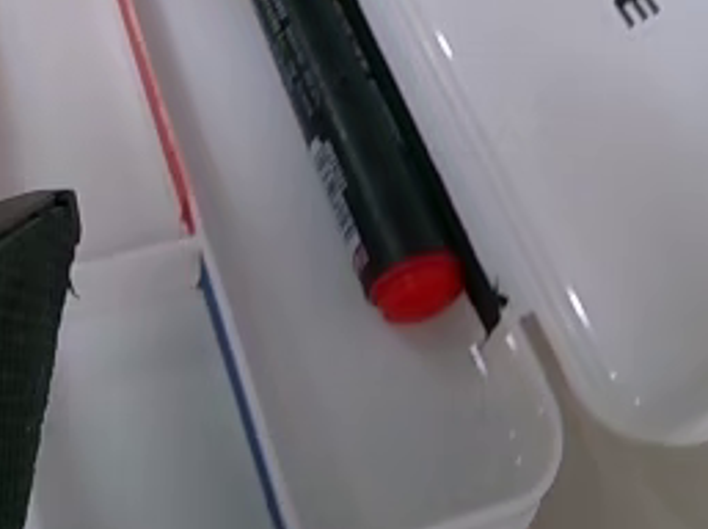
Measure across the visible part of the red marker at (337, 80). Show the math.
Actual span ≈ 1.6 cm
Opposite edges: (290, 102), (368, 67)
Span in the image = √((368 − 290)² + (102 − 67)²) = 85 px
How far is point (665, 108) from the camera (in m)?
0.174
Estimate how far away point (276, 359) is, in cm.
18.8
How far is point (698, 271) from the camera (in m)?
0.163
